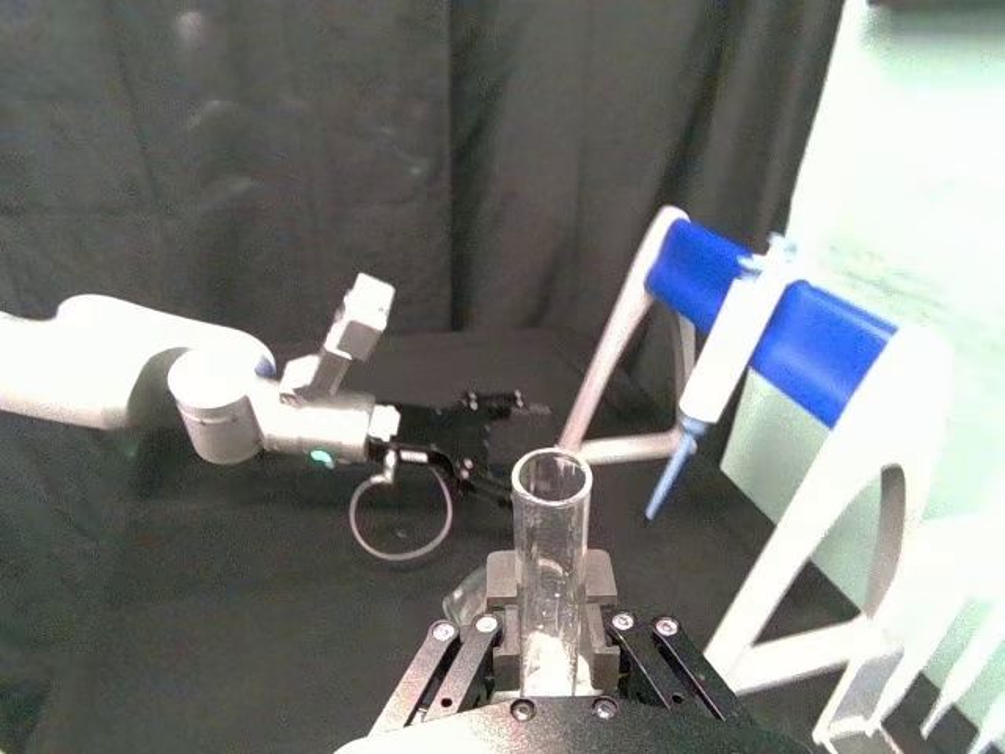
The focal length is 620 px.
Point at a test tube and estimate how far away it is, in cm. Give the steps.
Pixel: (553, 479)
Edge pixels: (517, 572), (584, 572)
Apparent span = 584 - 517 = 67 px
True span: about 1.5 cm
Depth = focal length * true span / apparent span = 620 * 1.5 / 67 = 13.9 cm
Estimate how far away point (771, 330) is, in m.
0.432
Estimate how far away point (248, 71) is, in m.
0.725
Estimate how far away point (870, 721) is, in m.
0.398
